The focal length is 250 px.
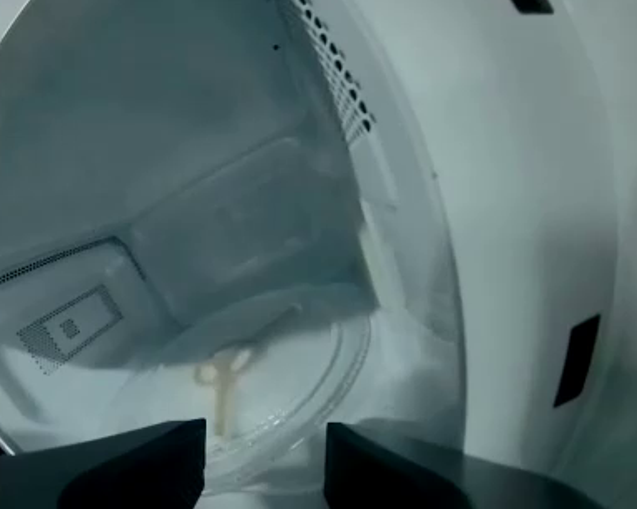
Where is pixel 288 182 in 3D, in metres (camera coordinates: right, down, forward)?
(-0.034, -0.088, 0.306)

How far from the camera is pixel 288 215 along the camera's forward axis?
318 mm

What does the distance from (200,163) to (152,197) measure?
78 millimetres

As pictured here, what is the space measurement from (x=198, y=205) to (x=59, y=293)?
0.201 meters

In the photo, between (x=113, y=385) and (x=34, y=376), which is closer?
(x=34, y=376)

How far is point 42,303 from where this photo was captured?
161 mm

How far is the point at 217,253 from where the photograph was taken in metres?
0.324

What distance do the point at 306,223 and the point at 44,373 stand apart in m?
0.341

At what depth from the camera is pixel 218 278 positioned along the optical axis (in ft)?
1.091

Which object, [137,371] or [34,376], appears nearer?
[34,376]

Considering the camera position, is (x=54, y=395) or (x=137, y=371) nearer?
(x=54, y=395)

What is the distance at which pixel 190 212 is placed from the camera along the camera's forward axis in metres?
0.305

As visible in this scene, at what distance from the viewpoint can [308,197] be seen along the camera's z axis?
313 millimetres

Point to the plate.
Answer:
(283, 376)

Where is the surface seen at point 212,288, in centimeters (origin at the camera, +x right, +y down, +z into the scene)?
(-15.1, 4.6, 33.5)

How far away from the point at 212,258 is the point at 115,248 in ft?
0.455

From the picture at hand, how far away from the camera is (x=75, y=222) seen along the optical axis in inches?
8.01

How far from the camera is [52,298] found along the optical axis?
0.175 metres
